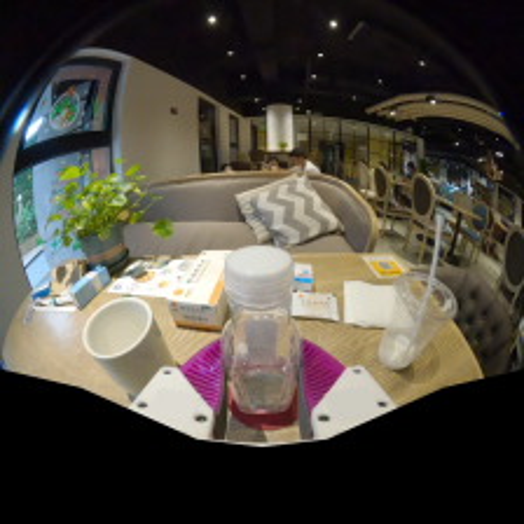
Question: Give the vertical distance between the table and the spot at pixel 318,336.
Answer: 0.0 inches

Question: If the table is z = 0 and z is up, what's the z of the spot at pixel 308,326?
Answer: 0.0 inches

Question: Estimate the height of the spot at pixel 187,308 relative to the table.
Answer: 1.6 inches

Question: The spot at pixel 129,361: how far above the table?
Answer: 3.4 inches

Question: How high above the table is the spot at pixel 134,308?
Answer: 3.5 inches

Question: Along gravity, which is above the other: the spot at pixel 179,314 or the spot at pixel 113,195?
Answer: the spot at pixel 113,195

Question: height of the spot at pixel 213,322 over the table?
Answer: 0.8 inches

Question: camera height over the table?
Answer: 8.7 inches

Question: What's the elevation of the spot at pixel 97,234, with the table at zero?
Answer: 4.4 inches

